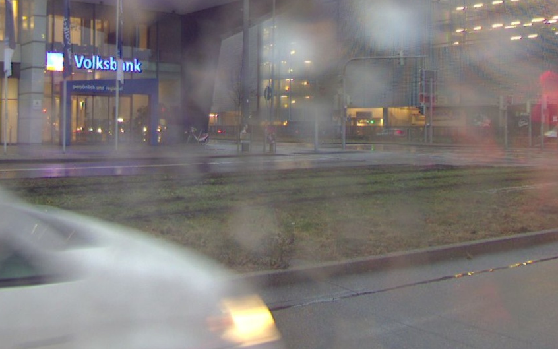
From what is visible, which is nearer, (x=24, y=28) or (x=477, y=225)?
(x=477, y=225)

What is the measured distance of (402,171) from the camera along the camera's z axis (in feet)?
63.1

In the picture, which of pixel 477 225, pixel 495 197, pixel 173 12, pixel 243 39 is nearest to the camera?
pixel 477 225

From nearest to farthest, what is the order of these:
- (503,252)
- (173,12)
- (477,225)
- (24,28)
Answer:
(503,252) < (477,225) < (24,28) < (173,12)

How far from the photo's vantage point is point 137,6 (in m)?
40.4

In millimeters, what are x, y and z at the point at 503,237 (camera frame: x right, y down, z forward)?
(2671, 708, 8836)

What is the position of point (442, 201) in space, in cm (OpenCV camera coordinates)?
(272, 41, 1214)

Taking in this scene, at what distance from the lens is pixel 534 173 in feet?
63.5

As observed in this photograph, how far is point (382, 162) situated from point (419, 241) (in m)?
15.2

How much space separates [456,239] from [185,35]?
3597cm

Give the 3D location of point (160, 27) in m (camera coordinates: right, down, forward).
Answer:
(-8.23, -9.88, 44.24)

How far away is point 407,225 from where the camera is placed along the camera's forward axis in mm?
9003

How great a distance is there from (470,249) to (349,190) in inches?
190

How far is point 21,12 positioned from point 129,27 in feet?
24.4

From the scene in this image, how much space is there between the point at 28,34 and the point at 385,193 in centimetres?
2677

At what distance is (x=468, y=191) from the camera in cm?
1337

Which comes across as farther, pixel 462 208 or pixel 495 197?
pixel 495 197

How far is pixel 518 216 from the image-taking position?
1038cm

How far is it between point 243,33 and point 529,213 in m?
22.2

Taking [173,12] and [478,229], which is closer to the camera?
[478,229]

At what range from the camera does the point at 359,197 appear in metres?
12.3

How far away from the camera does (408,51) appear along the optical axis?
43.4 metres

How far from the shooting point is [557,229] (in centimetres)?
988
